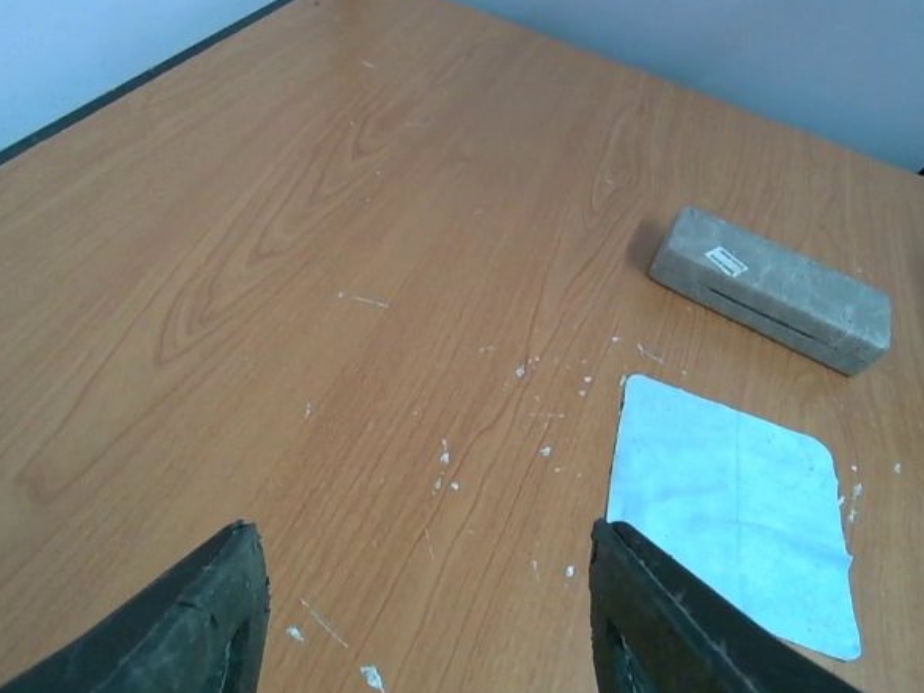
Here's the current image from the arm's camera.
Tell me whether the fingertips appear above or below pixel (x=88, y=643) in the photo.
above

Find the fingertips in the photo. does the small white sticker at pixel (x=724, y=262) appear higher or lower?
higher

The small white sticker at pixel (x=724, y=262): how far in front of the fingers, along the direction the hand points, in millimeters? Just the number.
346

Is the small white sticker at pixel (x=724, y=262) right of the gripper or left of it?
right

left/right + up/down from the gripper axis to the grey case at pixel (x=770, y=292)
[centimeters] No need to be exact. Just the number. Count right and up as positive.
(24, -8)

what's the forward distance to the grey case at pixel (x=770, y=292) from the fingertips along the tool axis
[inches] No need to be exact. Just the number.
13

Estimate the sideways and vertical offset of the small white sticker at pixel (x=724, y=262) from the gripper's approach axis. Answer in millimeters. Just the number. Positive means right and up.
(211, -61)

